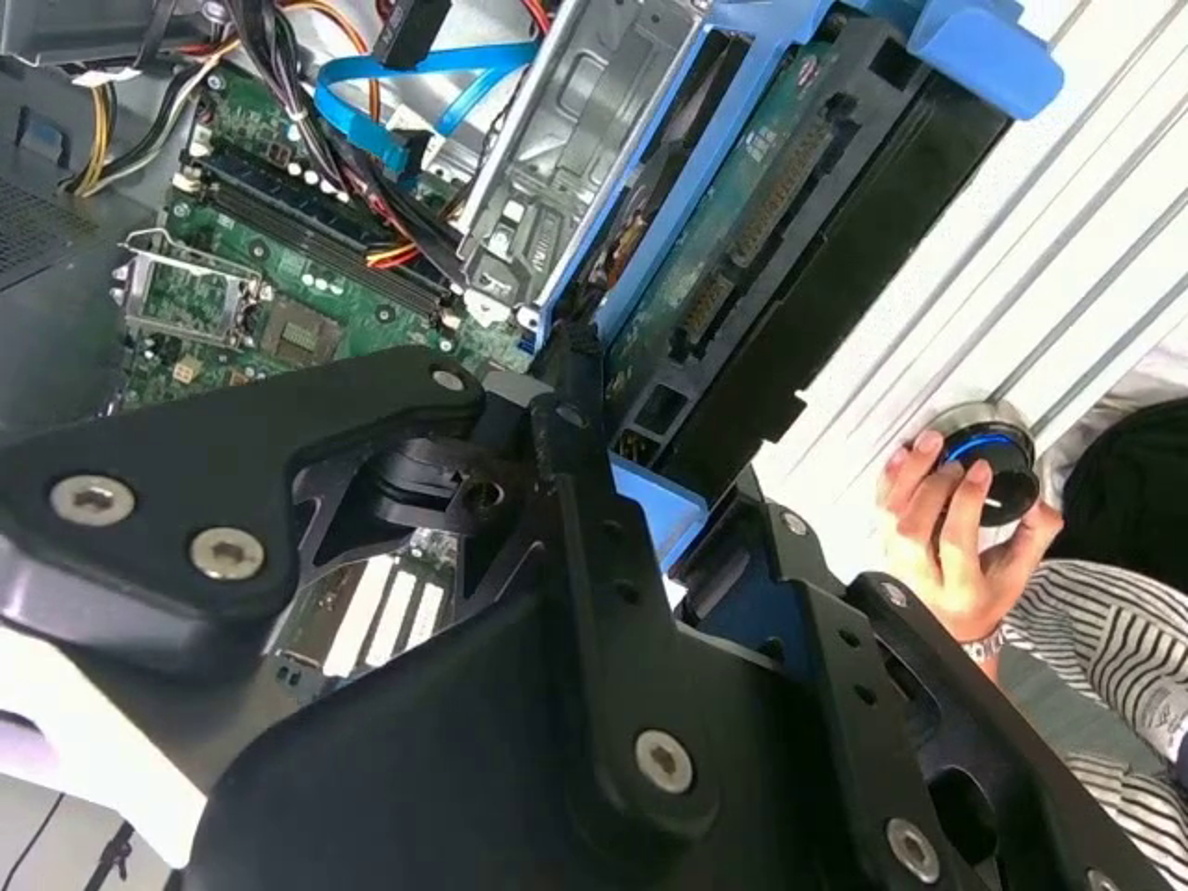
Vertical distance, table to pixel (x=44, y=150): 0.0 inches
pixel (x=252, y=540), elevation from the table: 14.1 inches
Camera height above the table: 16.2 inches
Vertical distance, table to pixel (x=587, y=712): 14.5 inches
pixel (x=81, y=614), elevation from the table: 14.5 inches
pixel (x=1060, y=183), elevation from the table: 0.0 inches
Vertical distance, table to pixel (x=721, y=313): 11.8 inches
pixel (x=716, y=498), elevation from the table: 12.0 inches
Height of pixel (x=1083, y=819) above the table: 14.2 inches
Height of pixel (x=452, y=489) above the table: 12.7 inches
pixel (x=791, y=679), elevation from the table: 13.7 inches
